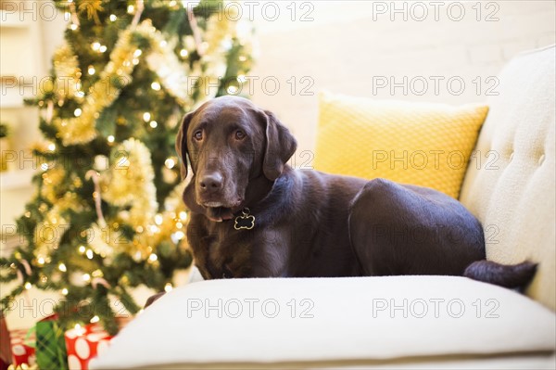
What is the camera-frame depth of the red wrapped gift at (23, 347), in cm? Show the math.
Edges: (21, 329), (25, 368)
True size across the line of sight ≈ 20.2 cm
Apparent size = √((25 − 21)² + (368 − 329)²) = 39 px
Focal length ≈ 540 px
Depth = focal length × true size ÷ apparent size = 540 × 20.2 ÷ 39 = 279.7 cm
